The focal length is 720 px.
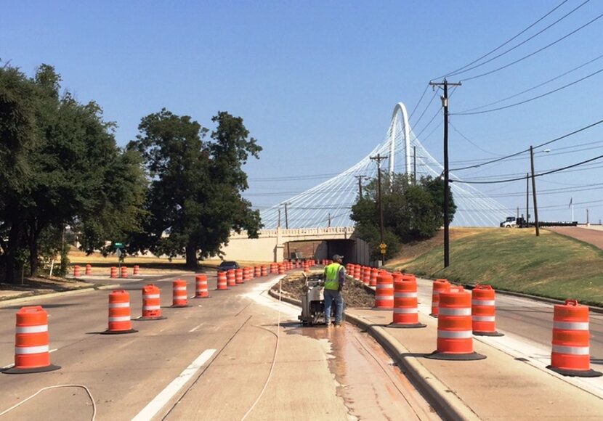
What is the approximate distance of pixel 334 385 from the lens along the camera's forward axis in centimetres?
977

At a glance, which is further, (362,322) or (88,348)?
(362,322)

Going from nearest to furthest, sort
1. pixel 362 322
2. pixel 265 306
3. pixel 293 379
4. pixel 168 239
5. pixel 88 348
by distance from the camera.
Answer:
1. pixel 293 379
2. pixel 88 348
3. pixel 362 322
4. pixel 265 306
5. pixel 168 239

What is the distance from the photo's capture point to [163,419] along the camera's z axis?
7.90m

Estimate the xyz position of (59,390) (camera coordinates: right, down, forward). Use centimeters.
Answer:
(-331, 246, 980)

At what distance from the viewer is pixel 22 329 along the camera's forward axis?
37.2 ft

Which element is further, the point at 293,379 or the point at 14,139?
the point at 14,139

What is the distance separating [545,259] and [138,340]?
34.1m

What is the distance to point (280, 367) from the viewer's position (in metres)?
11.4

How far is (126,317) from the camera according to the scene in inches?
666

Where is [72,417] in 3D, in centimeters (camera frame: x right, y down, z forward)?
(-260, 235, 813)

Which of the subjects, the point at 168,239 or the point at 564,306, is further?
the point at 168,239

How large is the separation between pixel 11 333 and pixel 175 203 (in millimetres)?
62602

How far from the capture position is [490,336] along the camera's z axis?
1507 centimetres

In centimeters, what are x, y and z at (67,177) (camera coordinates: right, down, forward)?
(-1105, -156, 3384)

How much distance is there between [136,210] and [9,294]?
11.8 m

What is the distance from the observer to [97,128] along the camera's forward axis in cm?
3669

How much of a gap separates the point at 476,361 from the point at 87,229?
38.0 m

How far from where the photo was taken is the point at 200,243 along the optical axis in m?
77.8

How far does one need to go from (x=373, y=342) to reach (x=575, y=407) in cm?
692

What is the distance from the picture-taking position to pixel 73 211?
1398 inches

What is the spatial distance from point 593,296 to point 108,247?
57126 millimetres

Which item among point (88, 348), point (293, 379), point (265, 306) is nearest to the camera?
point (293, 379)
